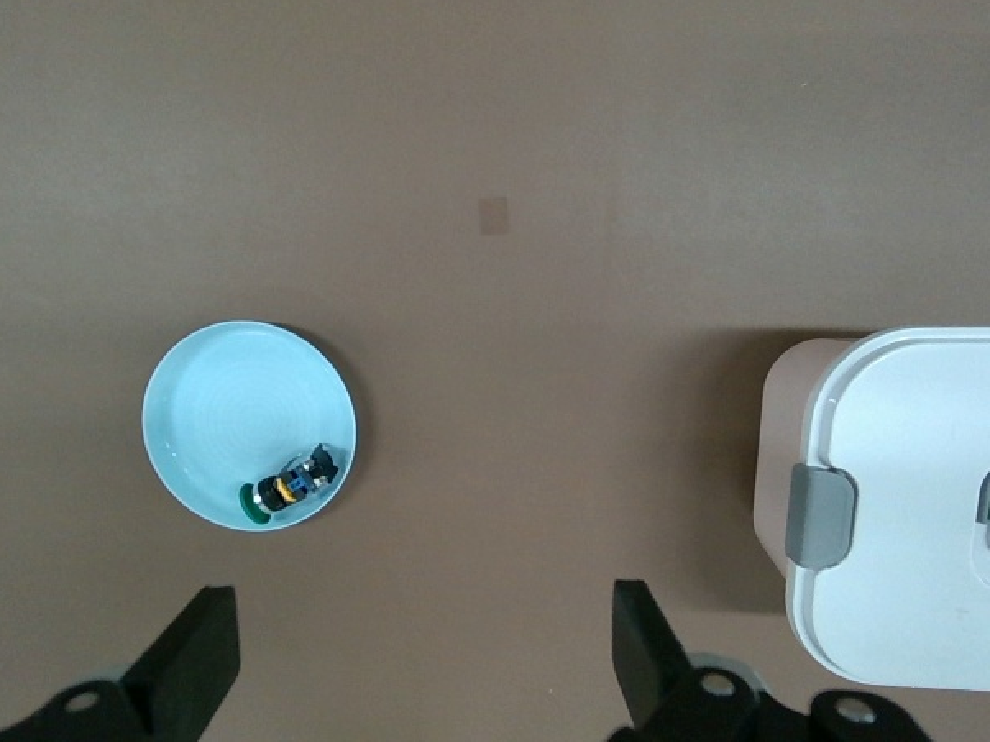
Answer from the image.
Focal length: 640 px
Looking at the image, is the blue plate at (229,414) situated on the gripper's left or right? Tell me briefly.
Should be left.
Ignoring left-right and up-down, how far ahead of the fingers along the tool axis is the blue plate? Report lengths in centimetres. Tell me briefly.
The blue plate is 39.2 cm ahead.
